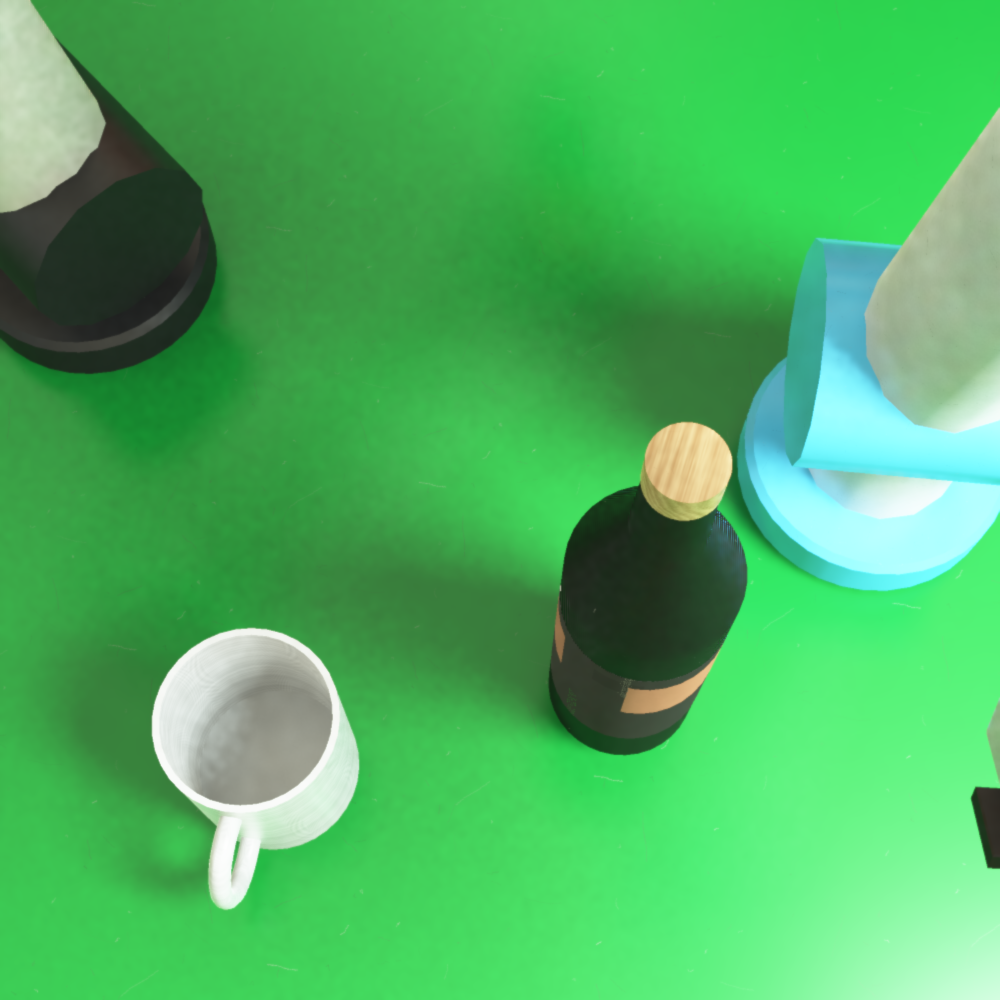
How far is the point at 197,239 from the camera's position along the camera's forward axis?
0.86m

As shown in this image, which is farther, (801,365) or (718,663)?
(718,663)

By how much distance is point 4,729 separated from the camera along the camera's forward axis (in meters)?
0.80

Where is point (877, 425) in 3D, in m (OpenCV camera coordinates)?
(0.169, -0.033, 0.686)

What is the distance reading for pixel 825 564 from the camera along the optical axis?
0.80m

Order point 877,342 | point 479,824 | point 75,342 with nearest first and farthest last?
point 877,342 → point 479,824 → point 75,342

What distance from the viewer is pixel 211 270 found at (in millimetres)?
878

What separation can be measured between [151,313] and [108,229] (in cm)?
8.2

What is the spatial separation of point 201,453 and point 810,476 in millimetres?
333

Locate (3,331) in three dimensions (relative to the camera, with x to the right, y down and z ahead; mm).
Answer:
(-274, -93, 847)

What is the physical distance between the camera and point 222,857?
682 millimetres

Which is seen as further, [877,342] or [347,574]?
[347,574]

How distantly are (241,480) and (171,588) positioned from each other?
71mm

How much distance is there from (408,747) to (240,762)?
8.6 cm

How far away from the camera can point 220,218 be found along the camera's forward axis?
2.979ft

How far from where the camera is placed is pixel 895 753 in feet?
2.60

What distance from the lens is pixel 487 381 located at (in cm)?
87.0

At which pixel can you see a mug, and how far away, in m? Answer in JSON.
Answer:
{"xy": [255, 747], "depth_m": 0.789}
